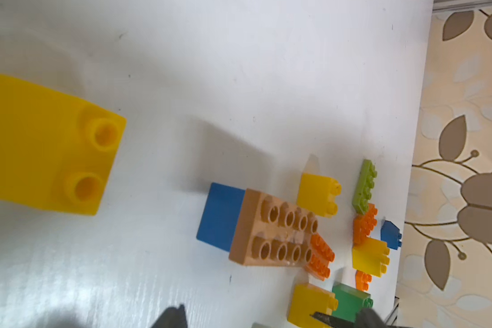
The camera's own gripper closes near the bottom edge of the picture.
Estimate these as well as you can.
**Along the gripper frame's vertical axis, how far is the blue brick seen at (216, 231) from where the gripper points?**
2.5cm down

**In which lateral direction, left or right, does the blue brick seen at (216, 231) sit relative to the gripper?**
left

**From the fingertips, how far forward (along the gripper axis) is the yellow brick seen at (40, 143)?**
1.5cm

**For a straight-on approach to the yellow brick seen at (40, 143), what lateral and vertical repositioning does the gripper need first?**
6.5cm to the left, then 5.2cm up

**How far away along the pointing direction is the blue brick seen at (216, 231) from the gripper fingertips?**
7.0cm

